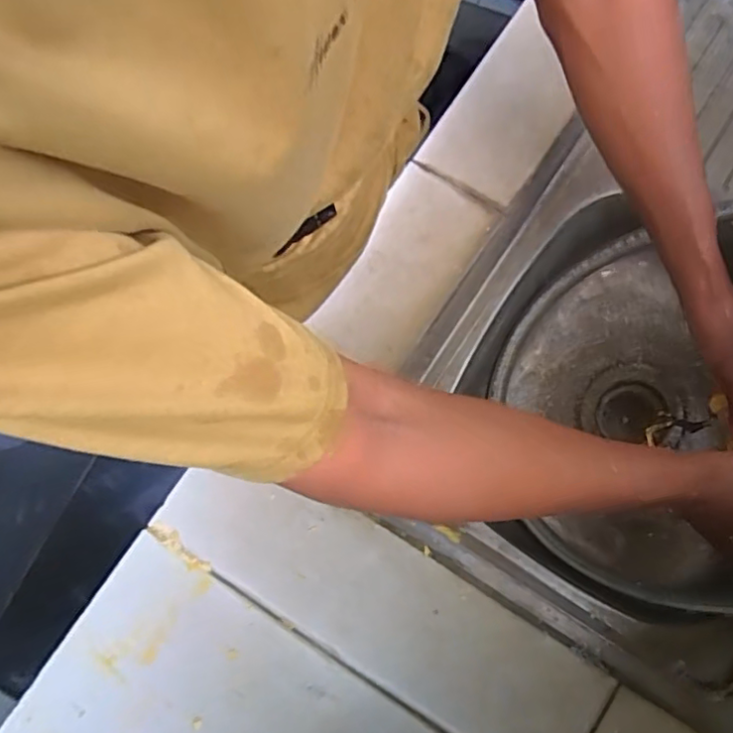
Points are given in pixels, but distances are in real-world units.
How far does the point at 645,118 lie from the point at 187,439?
347 millimetres

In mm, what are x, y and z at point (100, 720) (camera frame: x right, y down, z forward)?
(-200, 283, 513)

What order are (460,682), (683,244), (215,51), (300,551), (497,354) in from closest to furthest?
(215,51) → (683,244) → (460,682) → (300,551) → (497,354)

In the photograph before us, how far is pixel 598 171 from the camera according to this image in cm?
53.5

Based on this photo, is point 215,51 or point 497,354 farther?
point 497,354

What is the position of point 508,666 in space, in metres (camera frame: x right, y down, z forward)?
(0.115, 0.240, 0.447)

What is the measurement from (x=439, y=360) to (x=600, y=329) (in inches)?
8.13

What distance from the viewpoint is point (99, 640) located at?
1.728ft

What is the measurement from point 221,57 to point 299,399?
0.404 ft

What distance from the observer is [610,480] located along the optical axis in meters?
0.34

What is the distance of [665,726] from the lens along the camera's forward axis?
40.5 cm

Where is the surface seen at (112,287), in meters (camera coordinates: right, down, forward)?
(-0.074, -0.023, 0.211)

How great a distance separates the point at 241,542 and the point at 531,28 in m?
0.54

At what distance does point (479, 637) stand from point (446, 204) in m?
0.38

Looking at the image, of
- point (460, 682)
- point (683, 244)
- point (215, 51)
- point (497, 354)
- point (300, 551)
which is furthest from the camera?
point (497, 354)

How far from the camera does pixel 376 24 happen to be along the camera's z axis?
30.8cm

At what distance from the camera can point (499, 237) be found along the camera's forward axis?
537mm

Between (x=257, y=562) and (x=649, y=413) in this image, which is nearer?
(x=257, y=562)

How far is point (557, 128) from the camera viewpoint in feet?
1.79

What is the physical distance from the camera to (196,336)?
0.23m

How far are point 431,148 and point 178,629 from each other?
470 millimetres

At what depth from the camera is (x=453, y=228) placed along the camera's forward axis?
54.6 centimetres

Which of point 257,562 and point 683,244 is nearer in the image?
point 683,244
